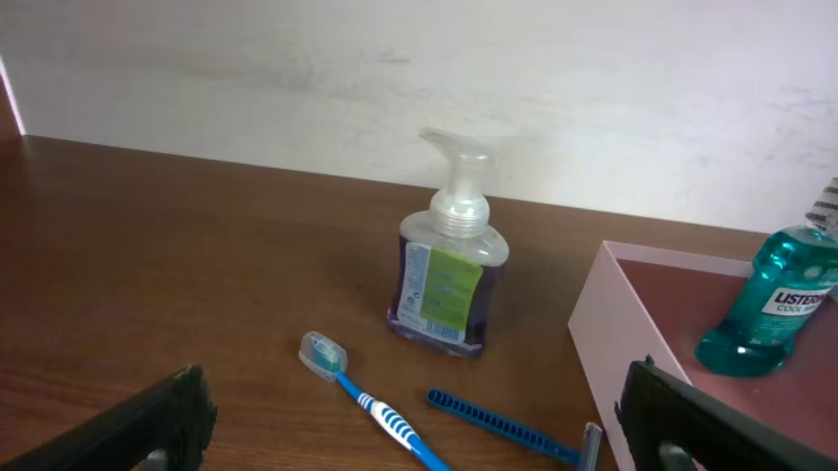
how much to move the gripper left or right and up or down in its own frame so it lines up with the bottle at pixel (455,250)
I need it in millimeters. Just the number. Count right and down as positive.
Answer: [24, 68]
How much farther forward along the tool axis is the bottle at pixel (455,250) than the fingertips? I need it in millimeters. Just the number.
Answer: 194
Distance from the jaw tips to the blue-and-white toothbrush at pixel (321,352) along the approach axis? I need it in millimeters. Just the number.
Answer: 169
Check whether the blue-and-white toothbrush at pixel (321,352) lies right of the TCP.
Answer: no
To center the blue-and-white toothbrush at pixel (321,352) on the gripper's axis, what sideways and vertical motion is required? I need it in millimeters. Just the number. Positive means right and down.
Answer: [-71, 139]
